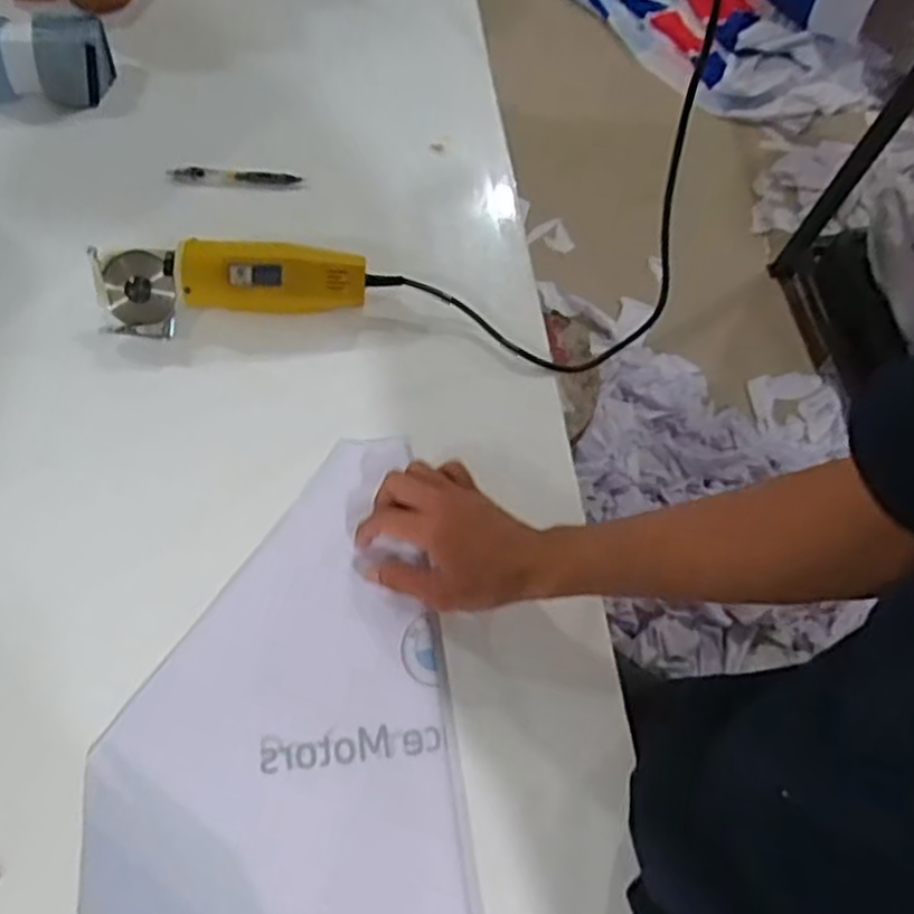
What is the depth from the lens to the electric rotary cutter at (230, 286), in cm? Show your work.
Edge pixels: (97, 296), (364, 260)
True size across the view ≈ 24.8 cm
Size in the image = sqrt((364 - 97)^2 + (296 - 260)^2) = 269 px
Focal length ≈ 780 px
Depth = focal length * true size / size in the image = 780 * 24.8 / 269 = 71.9 cm
